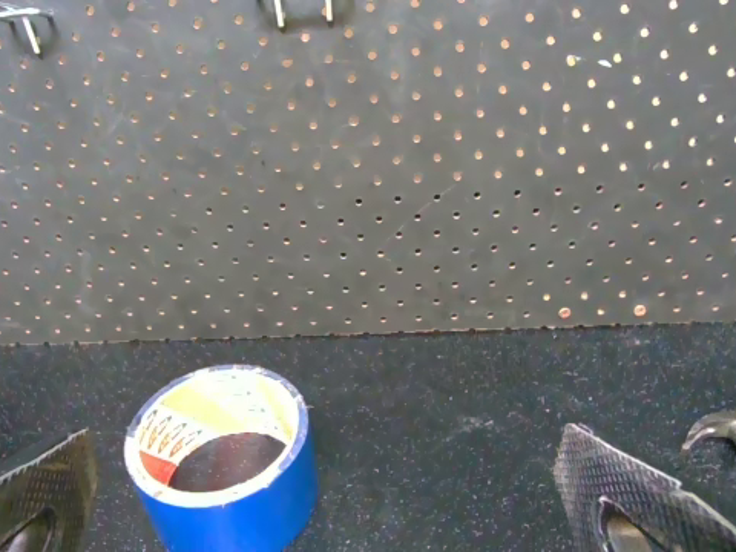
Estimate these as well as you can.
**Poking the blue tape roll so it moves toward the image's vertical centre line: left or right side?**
left

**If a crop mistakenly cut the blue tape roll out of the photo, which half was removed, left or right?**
left

